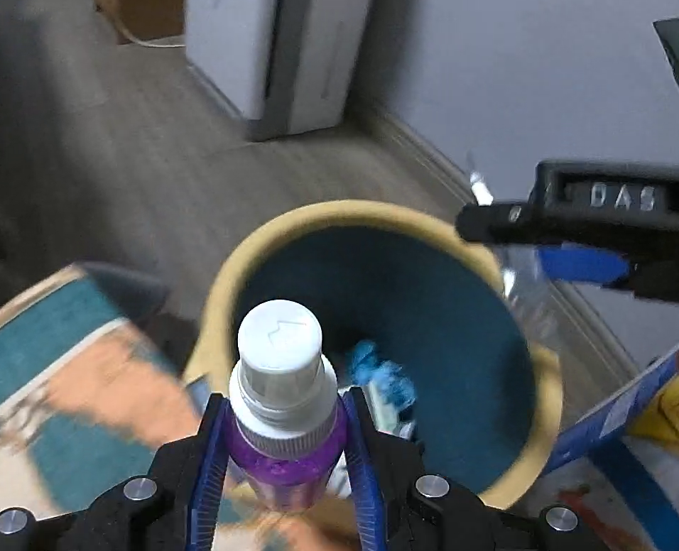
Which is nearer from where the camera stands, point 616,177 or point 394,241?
point 616,177

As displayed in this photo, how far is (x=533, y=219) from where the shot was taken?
0.147 metres

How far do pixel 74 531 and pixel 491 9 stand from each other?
30.88 inches

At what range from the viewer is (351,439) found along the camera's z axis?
102mm

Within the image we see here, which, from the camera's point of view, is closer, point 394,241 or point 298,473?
point 298,473

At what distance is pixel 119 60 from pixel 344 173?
72.7cm

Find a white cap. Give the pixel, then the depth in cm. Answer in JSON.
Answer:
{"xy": [282, 390], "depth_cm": 8.3}

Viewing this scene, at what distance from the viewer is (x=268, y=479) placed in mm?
99

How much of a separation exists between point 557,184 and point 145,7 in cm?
129.4

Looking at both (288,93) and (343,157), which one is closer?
(288,93)

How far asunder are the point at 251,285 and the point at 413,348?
0.718 feet

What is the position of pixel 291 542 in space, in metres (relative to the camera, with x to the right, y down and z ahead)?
(-0.023, 0.148, 0.211)

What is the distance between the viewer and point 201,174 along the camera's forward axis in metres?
0.736

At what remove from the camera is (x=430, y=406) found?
456mm

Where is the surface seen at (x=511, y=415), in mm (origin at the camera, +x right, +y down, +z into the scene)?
(139, 109, 318)

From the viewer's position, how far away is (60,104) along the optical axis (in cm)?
80.3

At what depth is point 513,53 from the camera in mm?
603

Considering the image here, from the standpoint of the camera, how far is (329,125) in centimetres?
91.5
